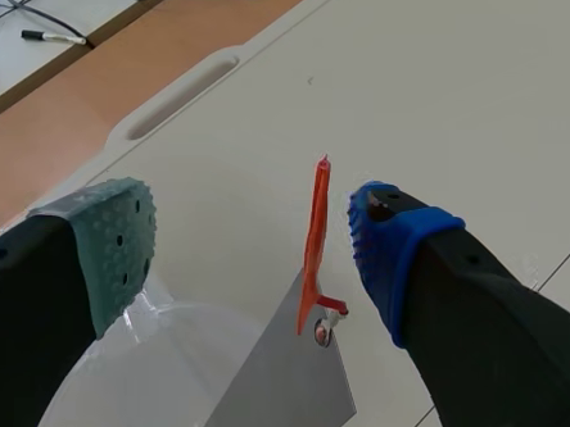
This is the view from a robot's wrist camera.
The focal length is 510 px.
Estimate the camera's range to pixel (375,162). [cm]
30.9

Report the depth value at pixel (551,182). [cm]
27.4

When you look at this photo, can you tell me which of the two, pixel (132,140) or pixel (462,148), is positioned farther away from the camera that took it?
pixel (132,140)

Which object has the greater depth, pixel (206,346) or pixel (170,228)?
pixel (170,228)

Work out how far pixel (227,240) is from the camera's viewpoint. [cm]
30.5

